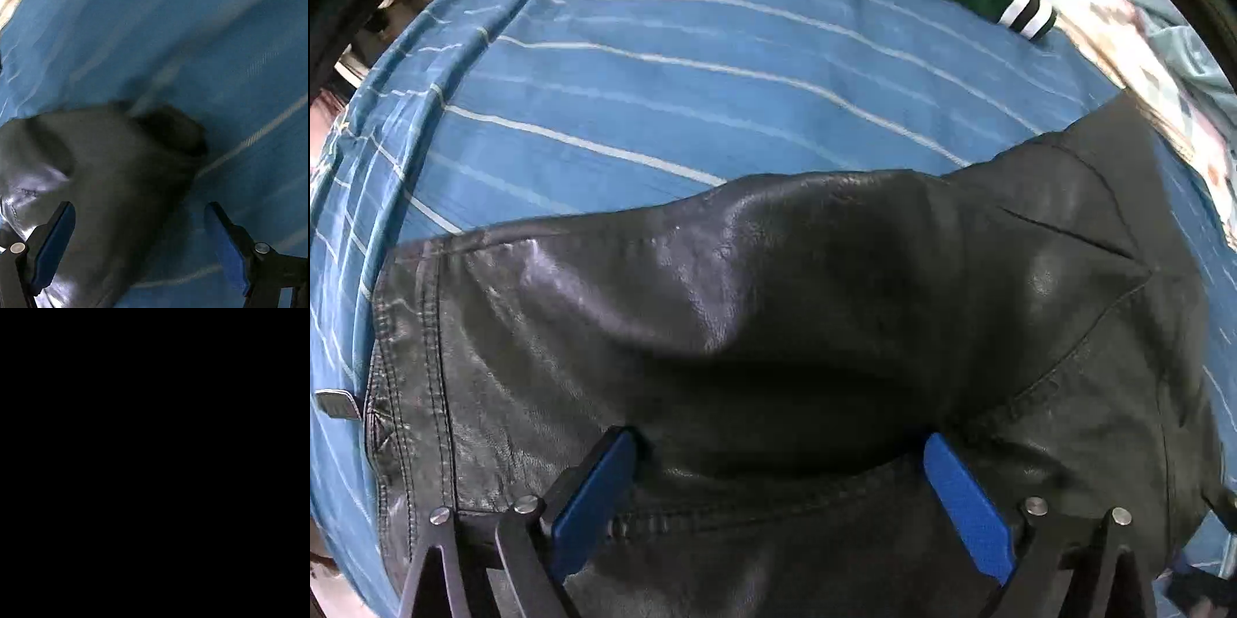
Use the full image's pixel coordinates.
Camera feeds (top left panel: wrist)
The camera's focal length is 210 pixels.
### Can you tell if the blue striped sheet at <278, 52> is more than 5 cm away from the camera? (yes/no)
Yes

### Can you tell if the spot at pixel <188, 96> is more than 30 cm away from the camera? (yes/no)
No

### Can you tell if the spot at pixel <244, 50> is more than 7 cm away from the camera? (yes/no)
Yes

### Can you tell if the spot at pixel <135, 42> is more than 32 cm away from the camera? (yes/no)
No

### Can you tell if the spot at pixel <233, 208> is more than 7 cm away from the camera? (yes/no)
Yes

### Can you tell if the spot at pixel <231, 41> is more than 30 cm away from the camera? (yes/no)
No

